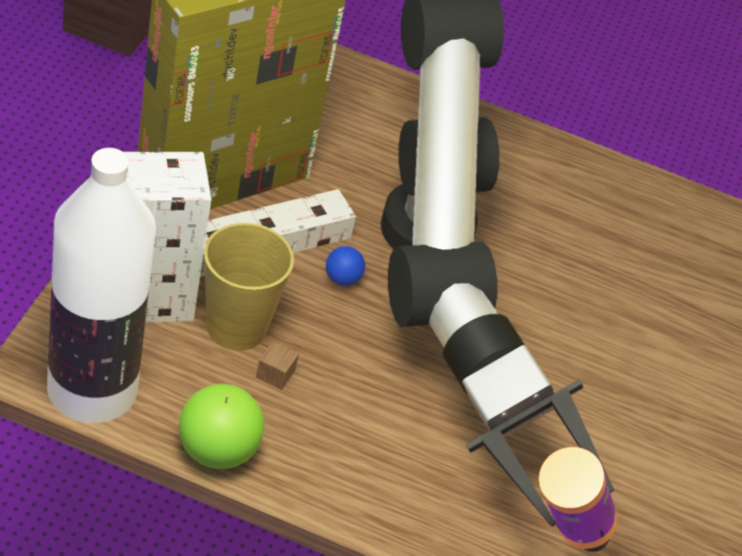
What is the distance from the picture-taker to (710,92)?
10.696 ft

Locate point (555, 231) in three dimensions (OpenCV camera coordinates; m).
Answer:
(0.211, -0.054, 1.841)

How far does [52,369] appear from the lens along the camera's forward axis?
1.522 metres

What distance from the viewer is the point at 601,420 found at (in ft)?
5.463

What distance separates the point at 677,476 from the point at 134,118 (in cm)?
156.0

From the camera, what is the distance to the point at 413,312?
5.049 ft

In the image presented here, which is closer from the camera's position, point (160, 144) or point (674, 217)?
point (160, 144)

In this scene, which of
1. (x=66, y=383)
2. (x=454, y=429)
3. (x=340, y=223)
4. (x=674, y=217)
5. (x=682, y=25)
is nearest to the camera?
(x=66, y=383)

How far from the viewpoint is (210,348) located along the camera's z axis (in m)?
1.637

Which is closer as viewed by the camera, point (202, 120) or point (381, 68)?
point (202, 120)

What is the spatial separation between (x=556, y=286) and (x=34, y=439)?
0.978 meters

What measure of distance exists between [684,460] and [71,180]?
4.776 ft

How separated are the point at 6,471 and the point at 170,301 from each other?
852mm

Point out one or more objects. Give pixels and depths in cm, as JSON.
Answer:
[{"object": "ball", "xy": [345, 266], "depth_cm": 169.6}, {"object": "cube", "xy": [276, 365], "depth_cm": 159.9}]

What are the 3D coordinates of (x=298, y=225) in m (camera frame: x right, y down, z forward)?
(-0.078, -0.056, 1.724)

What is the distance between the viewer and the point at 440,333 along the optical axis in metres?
1.538

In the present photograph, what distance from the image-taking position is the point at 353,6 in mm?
3242

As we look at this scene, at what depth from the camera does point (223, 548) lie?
7.687 ft
